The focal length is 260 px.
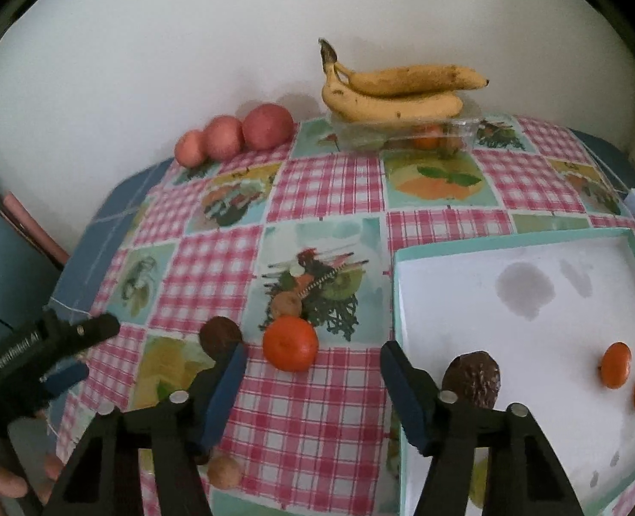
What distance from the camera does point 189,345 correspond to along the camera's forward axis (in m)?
0.22

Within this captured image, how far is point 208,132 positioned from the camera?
367 millimetres

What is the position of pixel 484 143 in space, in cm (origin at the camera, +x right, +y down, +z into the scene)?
(22.8, -16.1, 28.2)

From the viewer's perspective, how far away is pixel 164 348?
0.22 metres

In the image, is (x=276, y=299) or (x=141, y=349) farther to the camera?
(x=141, y=349)

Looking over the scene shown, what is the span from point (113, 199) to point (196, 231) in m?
0.45

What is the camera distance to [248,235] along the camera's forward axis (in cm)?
27.3

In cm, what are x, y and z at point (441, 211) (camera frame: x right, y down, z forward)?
(11.5, -4.5, 22.3)

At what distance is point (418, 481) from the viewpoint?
0.11 metres

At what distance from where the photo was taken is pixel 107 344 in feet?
0.80

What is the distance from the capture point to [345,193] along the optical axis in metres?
0.27

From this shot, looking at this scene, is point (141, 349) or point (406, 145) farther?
point (406, 145)

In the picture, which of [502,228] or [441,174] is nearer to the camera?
[502,228]

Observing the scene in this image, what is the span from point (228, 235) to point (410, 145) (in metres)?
0.24

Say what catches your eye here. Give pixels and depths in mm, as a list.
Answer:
- small brown fruit [224, 472]: 126 mm
- dark avocado [476, 379]: 116 mm
- white tray [402, 258]: 186 mm
- orange tangerine [290, 342]: 164 mm

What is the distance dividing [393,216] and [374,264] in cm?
5.3

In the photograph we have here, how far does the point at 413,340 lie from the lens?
16.9 centimetres

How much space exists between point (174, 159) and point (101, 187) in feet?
1.17
